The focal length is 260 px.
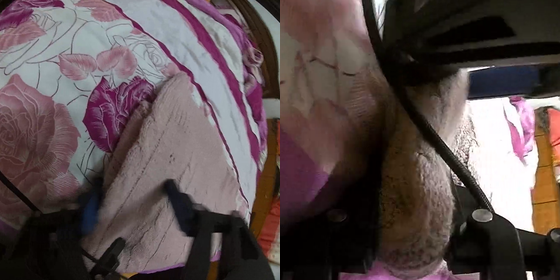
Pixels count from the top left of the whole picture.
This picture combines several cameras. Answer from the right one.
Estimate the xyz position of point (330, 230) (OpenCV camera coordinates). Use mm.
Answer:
(-28, 30, 78)

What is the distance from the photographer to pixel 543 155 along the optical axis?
2.330 m

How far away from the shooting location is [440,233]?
0.085m

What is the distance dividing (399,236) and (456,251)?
20 millimetres

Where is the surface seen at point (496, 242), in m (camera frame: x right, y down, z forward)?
(0.024, 0.033, 0.075)

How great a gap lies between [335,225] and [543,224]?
220.5 centimetres

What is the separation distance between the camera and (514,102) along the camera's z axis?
998mm

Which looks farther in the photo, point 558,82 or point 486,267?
point 558,82

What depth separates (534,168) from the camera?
4.012 ft

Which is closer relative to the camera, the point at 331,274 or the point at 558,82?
the point at 331,274

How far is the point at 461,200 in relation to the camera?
10.0 centimetres

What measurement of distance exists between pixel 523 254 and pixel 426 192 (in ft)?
0.131

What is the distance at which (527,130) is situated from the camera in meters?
1.076

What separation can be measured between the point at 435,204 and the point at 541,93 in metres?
0.084

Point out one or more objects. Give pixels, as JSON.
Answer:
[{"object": "black cable", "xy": [380, 53]}]

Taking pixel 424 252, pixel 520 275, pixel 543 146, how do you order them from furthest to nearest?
pixel 543 146, pixel 424 252, pixel 520 275

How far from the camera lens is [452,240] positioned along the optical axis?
0.085 metres

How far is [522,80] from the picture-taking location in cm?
13.0
